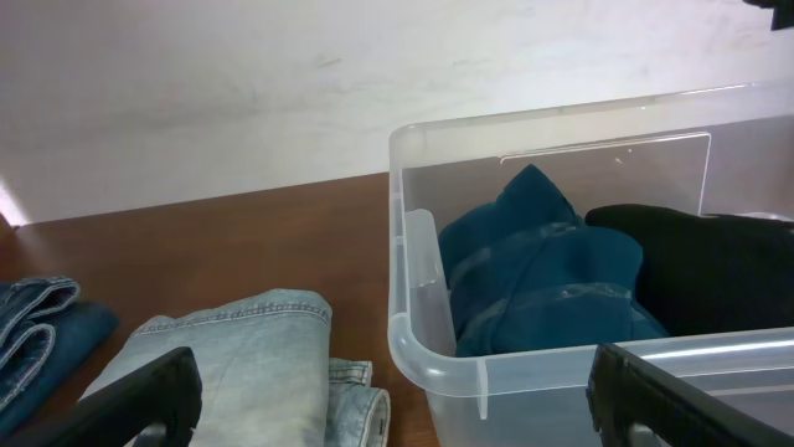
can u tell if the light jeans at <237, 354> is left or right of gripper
Easy: left.
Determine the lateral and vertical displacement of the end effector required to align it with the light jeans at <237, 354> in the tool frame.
Move the gripper 111 mm left and 131 mm down.
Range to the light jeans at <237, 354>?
Estimated at 278 mm.
